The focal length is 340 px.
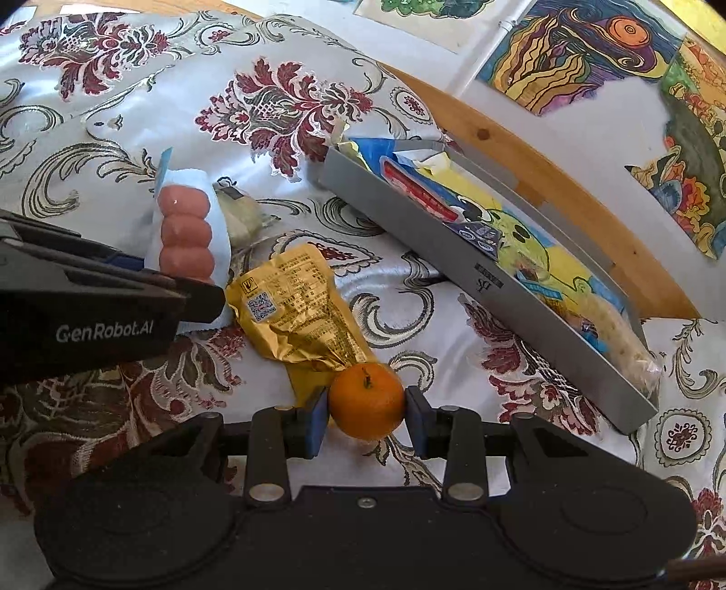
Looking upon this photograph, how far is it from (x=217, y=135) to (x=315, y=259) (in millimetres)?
172

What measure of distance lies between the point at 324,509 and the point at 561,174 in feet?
1.66

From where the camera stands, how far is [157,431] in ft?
0.39

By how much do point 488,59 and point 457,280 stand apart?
47.8 cm

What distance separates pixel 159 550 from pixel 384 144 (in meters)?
0.36

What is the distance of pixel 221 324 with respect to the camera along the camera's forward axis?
0.582 ft

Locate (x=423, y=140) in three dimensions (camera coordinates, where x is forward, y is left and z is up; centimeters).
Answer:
(39.4, -7.3, 22.4)

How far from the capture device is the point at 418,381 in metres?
0.20

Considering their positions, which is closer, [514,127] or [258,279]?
[258,279]

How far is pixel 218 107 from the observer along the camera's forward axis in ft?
0.82

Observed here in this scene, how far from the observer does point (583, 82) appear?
37.6cm

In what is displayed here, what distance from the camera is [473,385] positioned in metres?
0.21

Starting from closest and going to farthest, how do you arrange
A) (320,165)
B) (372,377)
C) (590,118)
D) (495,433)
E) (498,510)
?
(498,510), (495,433), (372,377), (320,165), (590,118)

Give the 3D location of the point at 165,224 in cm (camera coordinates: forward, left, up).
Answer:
(13.3, 9.2, 4.1)

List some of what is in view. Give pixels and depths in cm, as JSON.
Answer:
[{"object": "crumpled gold snack pouch", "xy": [296, 307], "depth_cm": 18.2}, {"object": "sausage packet", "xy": [188, 232], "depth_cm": 13.8}, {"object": "wooden rail", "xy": [522, 154], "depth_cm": 41.9}, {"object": "floral cloth", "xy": [136, 113], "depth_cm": 18.7}, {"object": "long grey tray", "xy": [435, 246], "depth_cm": 24.6}, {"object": "pale wrapped snack", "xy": [241, 215], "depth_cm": 20.3}]

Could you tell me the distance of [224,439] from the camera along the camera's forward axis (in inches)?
3.26

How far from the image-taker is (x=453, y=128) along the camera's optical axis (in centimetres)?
45.3

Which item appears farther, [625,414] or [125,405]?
[625,414]
